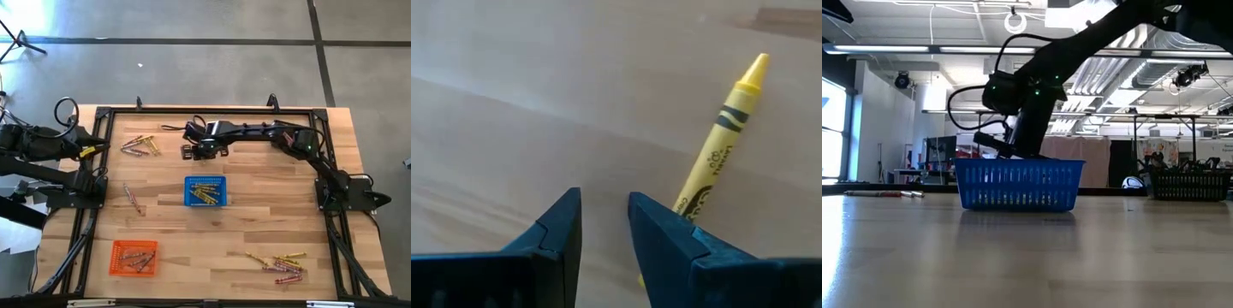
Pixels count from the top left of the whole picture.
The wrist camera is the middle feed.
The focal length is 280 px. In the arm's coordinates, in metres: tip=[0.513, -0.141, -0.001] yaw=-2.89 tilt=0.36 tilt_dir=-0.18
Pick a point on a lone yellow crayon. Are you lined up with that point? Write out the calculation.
Lone yellow crayon: at (719, 140)
Where the gripper would land: (613, 200)
Offset right in the picture ~ 0.036 m
Offset up in the picture ~ 0.026 m
Picture right, in the arm's axes = (cos(yaw), sin(yaw)) = (cos(-2.89), sin(-2.89)) = (-0.969, -0.249)
Picture up, in the arm's axes = (-sin(yaw), cos(yaw)) = (0.249, -0.969)
Move = offset right * picture right + offset up * picture up = 0.036 * (-0.969, -0.249) + 0.026 * (0.249, -0.969) = (-0.028, -0.034) m
Goal = tip + move = (0.513, -0.141) + (-0.028, -0.034) = (0.485, -0.175) m
Length of the move = sqrt((-0.028)**2 + (-0.034)**2) = 0.044 m
Lined up (within 0.02 m)? 0.044 >= 0.02, so no
